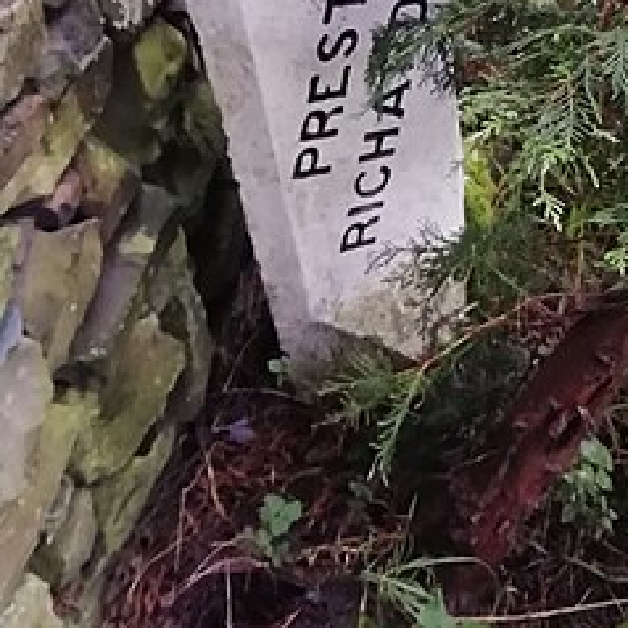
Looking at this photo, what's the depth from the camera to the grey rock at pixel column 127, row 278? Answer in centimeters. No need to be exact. 237 cm
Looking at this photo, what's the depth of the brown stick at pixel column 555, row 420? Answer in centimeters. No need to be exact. 222 cm
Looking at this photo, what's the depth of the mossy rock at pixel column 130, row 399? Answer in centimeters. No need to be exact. 239 cm
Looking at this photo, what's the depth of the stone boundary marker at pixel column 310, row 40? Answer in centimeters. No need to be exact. 229 cm
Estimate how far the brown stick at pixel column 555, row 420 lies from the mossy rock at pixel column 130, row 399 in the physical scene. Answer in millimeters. 481 mm
